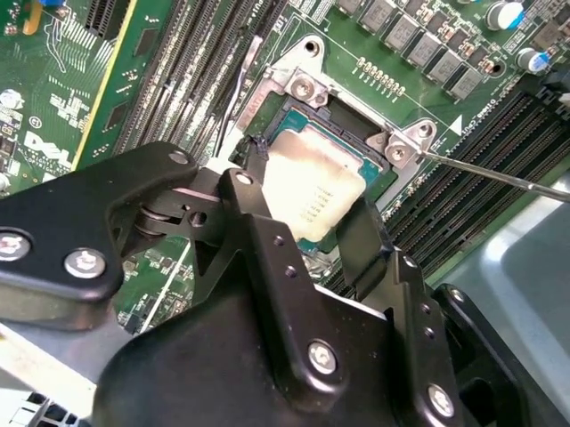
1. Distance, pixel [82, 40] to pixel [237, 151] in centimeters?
7.2
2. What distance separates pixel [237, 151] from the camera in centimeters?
15.1
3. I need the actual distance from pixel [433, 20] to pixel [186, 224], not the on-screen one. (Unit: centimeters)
11.1
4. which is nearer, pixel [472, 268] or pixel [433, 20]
pixel [433, 20]
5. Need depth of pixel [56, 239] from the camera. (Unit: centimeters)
6.4
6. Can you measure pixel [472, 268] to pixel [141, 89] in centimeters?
16.9
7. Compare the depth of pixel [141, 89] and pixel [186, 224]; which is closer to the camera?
pixel [186, 224]
